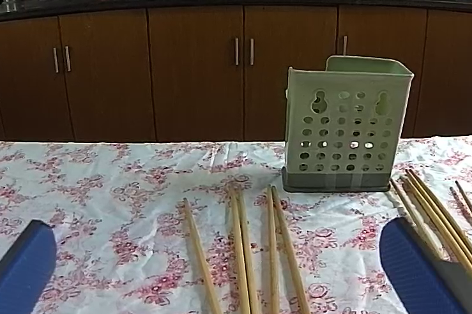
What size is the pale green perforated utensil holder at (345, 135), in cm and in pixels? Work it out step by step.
Actual span ≈ 15.8 cm
Edges: (343, 192), (351, 56)
Span in the image = √((351 − 343)² + (192 − 56)²) = 136 px
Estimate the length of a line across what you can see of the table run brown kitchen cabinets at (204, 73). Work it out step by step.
Actual span ≈ 37.1 cm
Edges: (152, 75), (243, 72)
Span in the image = √((243 − 152)² + (75 − 72)²) = 91 px
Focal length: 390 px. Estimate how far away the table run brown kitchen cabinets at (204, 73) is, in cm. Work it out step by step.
Depth = focal length × actual span ÷ span in the image = 390 × 37.1 ÷ 91 = 159.0 cm
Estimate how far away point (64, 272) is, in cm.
31.3
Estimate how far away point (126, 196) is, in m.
0.435
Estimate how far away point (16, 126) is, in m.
1.681
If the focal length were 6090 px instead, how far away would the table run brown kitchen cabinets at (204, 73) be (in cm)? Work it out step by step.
Depth = focal length × actual span ÷ span in the image = 6090 × 37.1 ÷ 91 = 2482.8 cm
